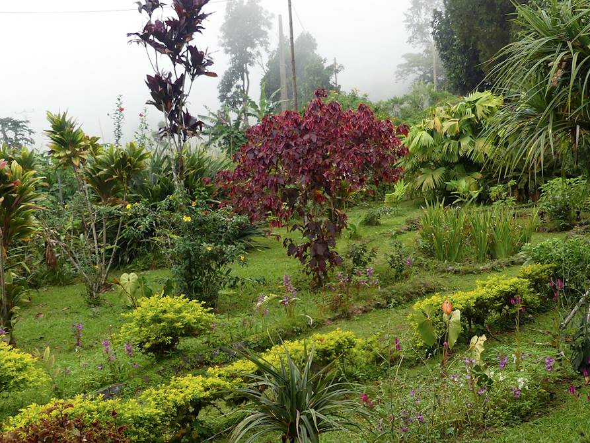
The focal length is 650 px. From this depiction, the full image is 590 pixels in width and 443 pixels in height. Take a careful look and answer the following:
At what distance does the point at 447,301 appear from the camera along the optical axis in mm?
4523

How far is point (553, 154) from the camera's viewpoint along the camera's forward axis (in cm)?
427

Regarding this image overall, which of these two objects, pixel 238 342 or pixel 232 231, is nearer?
pixel 238 342

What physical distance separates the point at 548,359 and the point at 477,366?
18.8 inches

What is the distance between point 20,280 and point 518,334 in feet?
19.8

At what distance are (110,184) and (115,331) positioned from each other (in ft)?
9.86

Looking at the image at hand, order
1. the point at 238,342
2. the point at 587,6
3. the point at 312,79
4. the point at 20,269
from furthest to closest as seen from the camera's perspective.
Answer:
the point at 312,79
the point at 20,269
the point at 238,342
the point at 587,6

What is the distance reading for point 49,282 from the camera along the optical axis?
920 centimetres

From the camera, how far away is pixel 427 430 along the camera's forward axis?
3517 millimetres

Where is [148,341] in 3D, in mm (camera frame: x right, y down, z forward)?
(-1193, 981, 5378)

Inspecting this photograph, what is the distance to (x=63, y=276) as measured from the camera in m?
9.19

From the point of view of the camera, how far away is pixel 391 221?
1195cm

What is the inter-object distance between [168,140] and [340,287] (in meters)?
5.30

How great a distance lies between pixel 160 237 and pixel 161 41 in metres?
3.70

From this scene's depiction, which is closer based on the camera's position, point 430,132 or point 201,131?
point 201,131

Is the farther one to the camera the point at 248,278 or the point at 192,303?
the point at 248,278

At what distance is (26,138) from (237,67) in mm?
25726

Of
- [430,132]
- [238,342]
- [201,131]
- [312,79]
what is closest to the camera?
[238,342]

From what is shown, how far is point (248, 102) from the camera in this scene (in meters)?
18.8

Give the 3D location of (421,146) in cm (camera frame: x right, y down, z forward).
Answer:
(269, -159, 1358)

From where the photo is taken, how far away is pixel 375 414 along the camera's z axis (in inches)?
145

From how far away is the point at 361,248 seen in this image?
25.9 feet

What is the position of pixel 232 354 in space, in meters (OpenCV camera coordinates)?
(-0.50, 1.07, 5.26)
